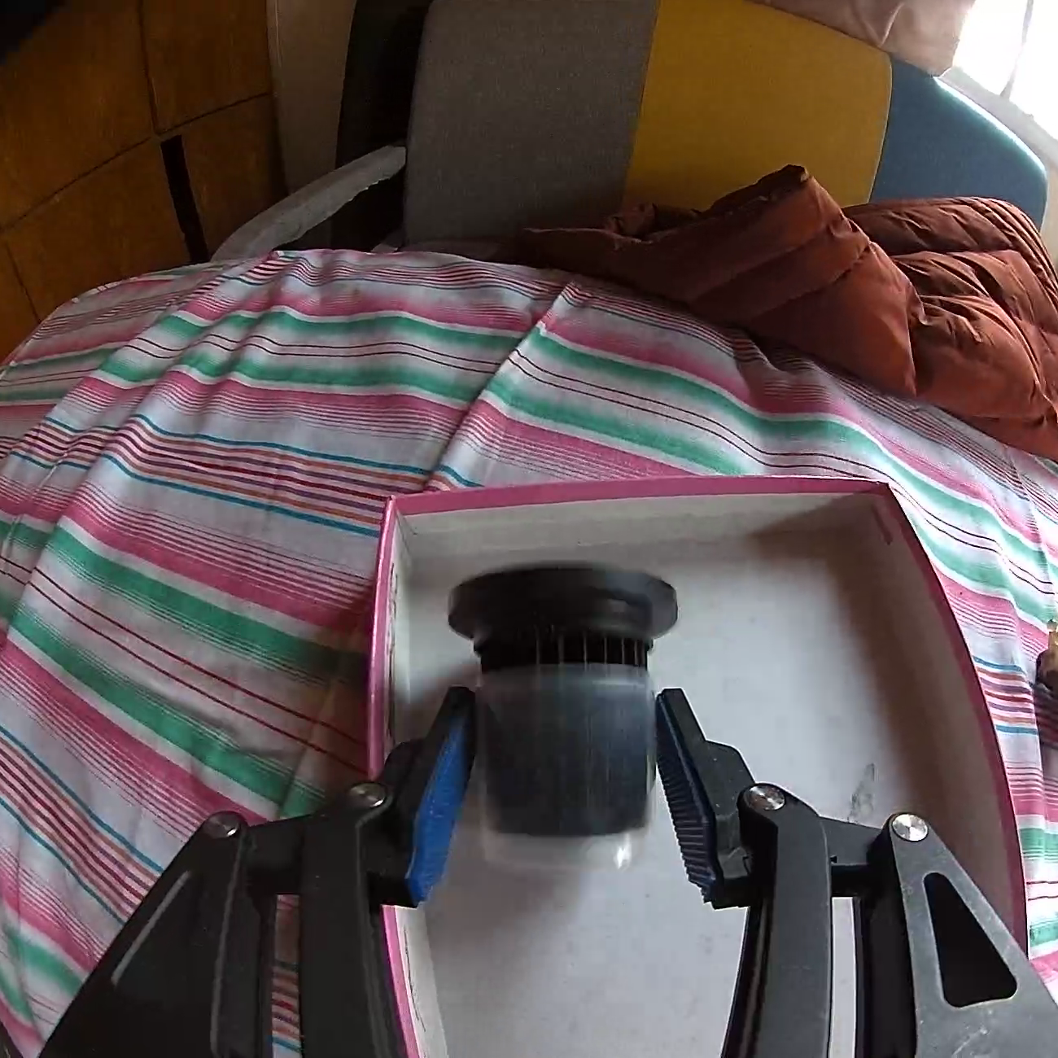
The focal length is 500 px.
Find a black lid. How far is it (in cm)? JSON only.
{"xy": [605, 601], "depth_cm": 9.2}
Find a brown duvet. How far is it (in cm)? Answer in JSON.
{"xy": [889, 313], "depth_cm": 22.1}
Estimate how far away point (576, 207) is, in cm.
64.9
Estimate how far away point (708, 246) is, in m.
0.225
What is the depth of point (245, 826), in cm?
6.2
